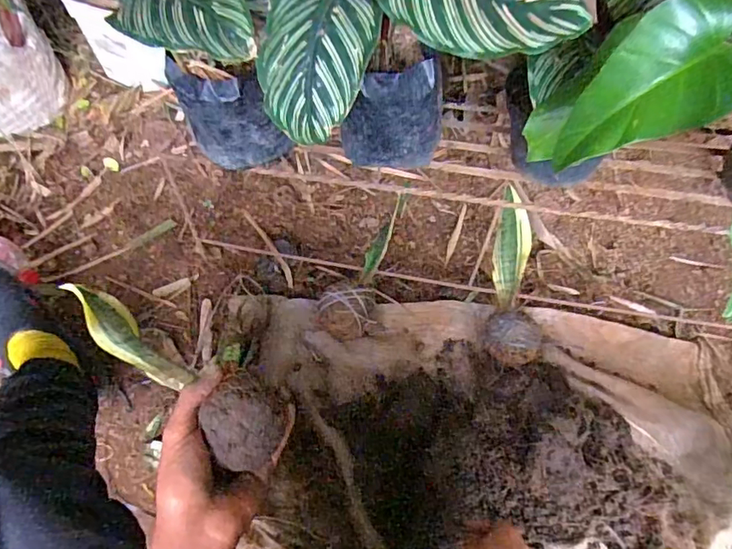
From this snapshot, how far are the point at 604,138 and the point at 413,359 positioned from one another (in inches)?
19.84

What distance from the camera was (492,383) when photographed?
828mm

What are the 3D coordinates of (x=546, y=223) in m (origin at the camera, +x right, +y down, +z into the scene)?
(0.378, -0.106, 1.066)

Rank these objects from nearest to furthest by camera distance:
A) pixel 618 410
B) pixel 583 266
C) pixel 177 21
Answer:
pixel 177 21, pixel 618 410, pixel 583 266

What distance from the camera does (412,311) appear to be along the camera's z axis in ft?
3.00

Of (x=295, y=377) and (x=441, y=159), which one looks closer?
(x=295, y=377)

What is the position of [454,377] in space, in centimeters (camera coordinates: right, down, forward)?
(14.7, 17.1, 84.7)

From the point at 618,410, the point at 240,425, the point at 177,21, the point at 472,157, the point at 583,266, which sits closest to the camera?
the point at 240,425

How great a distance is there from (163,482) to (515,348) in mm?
600

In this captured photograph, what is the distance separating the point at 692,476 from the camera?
29.26 inches

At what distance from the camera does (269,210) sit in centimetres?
107.6

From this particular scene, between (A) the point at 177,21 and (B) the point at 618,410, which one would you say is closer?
(A) the point at 177,21

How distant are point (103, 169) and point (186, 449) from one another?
38.21 inches

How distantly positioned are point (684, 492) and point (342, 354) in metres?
0.55

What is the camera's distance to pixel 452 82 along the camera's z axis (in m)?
1.35

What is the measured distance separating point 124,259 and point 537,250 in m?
0.82

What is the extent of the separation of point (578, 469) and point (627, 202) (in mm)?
636

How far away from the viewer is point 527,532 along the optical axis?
712 mm

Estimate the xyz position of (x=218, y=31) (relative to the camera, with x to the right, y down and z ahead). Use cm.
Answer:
(-14.6, -24.0, 50.5)

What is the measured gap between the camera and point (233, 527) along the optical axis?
35.3 cm

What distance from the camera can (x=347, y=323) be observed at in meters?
0.84

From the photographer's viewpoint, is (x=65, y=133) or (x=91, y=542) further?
(x=65, y=133)

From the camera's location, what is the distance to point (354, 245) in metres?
1.03
